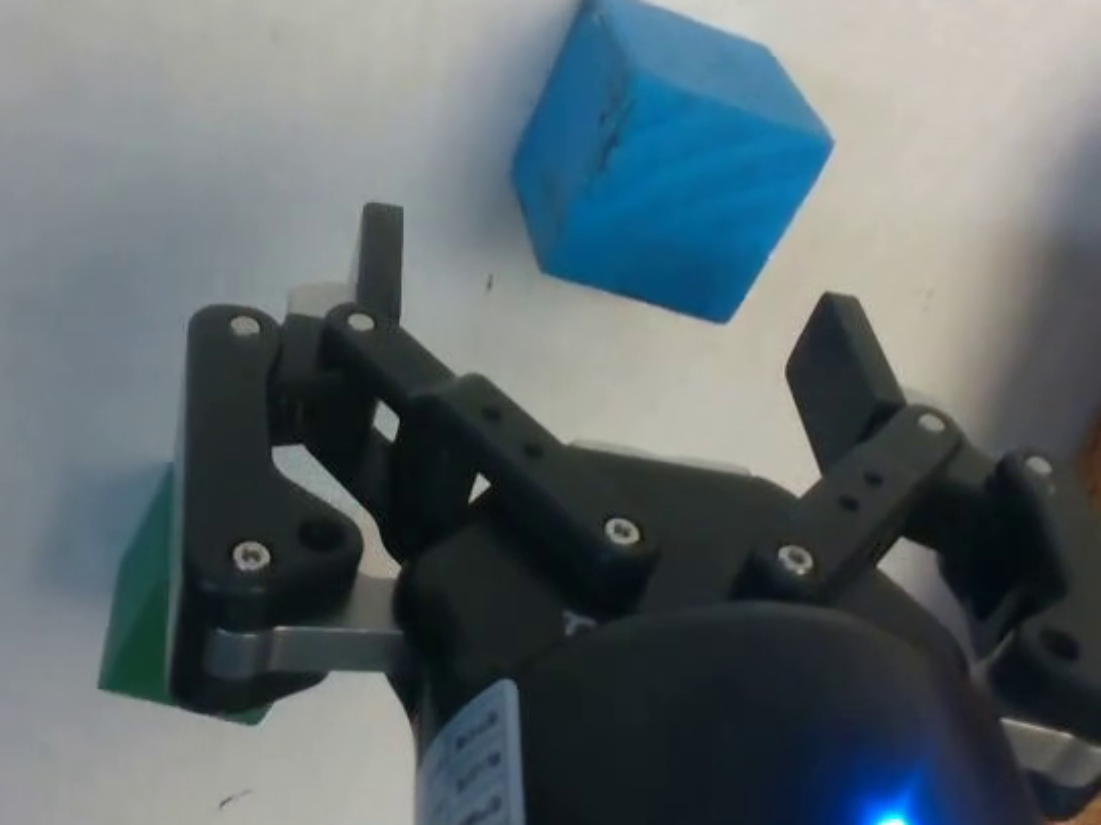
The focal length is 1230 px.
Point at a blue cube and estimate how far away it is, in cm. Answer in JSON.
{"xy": [670, 157], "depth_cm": 25.9}
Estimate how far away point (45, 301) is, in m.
0.33
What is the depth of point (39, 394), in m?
0.35
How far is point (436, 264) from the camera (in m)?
0.33
